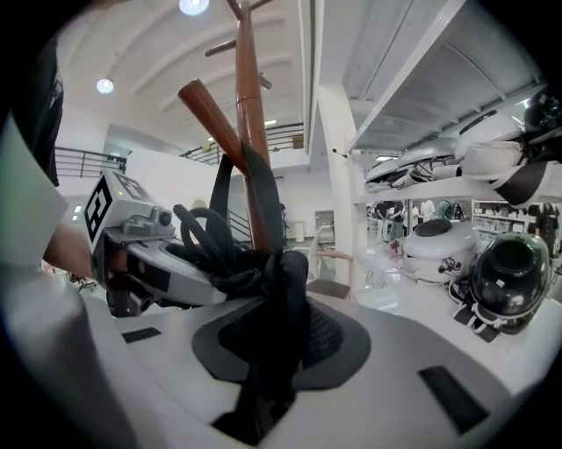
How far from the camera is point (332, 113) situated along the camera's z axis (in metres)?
1.047

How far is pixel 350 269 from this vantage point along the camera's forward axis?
1.081 meters

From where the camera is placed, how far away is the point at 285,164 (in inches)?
149.94

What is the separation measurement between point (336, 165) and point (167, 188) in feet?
9.556

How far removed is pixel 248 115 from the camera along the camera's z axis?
131 mm

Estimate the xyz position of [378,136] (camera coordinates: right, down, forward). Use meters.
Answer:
(0.668, -0.626, 0.705)

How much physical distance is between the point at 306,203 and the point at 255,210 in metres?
4.435

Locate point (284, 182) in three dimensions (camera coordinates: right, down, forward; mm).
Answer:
(70, -1477, 4426)

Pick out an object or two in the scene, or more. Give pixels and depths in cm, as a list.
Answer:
- pole (250, 115): 13.2 cm
- black strap (264, 197): 11.1 cm
- slanted peg (211, 110): 7.0 cm

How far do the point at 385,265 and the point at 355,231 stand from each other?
0.457 m

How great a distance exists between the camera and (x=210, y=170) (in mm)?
2646

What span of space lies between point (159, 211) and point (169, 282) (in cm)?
10.4

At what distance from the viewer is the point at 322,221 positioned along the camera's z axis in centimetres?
443.9

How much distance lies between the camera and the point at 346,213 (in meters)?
1.152

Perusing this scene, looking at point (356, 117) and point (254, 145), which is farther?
point (356, 117)

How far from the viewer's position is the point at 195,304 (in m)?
0.095

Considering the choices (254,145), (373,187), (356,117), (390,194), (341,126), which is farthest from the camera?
(356,117)

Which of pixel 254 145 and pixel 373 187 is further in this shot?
pixel 373 187
